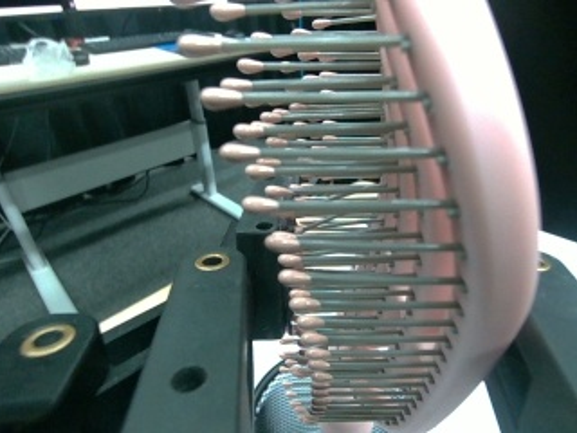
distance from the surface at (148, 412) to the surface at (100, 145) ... 6 feet
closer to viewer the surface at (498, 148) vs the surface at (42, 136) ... the surface at (498, 148)
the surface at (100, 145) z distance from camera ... 6 feet
